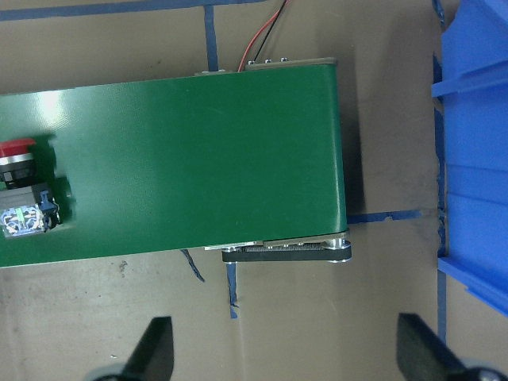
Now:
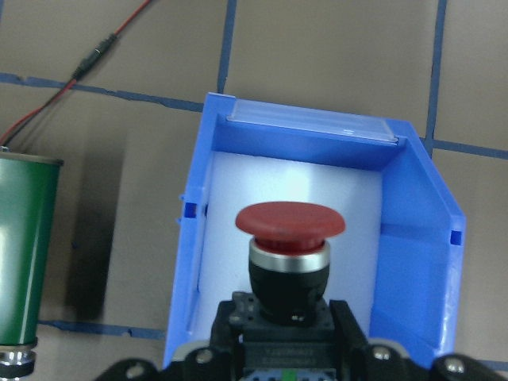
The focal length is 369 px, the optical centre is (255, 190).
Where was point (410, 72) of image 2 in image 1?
out of view
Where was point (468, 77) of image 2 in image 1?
out of view
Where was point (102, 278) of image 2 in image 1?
[358, 173]
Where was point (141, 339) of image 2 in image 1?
[401, 220]
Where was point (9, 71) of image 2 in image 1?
out of view
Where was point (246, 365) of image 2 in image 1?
moved
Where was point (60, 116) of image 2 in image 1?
[287, 26]
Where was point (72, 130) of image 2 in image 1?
[302, 38]
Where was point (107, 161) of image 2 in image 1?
[340, 62]
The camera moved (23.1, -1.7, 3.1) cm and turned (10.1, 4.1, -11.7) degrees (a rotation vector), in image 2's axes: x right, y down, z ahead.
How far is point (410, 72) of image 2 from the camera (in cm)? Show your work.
Match in image 1: out of view, so can't triangulate
Depth by eye ≈ 41.7 cm
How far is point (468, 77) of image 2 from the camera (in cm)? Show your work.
Match in image 1: out of view, so can't triangulate
Depth by eye ≈ 42.4 cm
